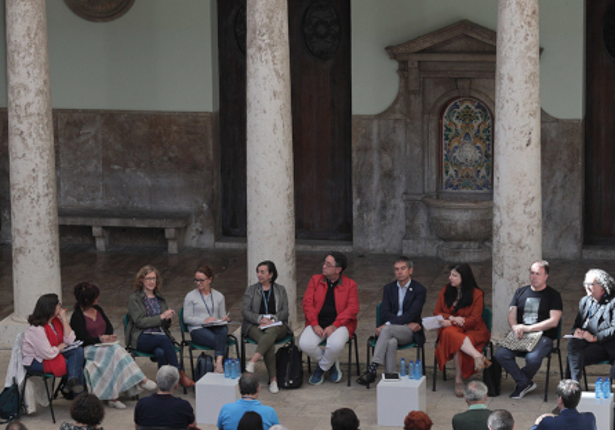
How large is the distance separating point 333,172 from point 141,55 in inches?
102

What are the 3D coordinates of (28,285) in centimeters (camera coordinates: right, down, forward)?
(-264, 67, 1614)

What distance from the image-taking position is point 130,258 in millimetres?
19679

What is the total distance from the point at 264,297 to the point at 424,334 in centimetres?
142

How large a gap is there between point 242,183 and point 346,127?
4.71 feet

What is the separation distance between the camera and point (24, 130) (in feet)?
51.9

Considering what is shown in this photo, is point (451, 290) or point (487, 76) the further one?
point (487, 76)

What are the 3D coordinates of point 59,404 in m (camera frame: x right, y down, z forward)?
(-2.15, 1.65, 14.85)

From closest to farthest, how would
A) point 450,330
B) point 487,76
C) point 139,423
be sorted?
point 139,423, point 450,330, point 487,76

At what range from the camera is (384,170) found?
64.0ft

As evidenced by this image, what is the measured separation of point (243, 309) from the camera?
1499cm

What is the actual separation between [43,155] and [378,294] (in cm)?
393

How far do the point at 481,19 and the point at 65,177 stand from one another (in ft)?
17.3

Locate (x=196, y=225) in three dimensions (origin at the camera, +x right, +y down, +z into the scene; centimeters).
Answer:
(-130, 12, 2011)

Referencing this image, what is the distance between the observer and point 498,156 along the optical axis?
50.0 ft

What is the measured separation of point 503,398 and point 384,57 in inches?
226

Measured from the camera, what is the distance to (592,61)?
62.7 feet

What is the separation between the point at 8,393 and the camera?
14.1 meters

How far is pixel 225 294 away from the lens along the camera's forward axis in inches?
706

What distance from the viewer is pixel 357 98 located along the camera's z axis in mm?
19409

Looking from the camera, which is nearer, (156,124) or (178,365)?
(178,365)

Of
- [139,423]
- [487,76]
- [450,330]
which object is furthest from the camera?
[487,76]

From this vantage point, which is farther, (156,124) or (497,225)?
(156,124)
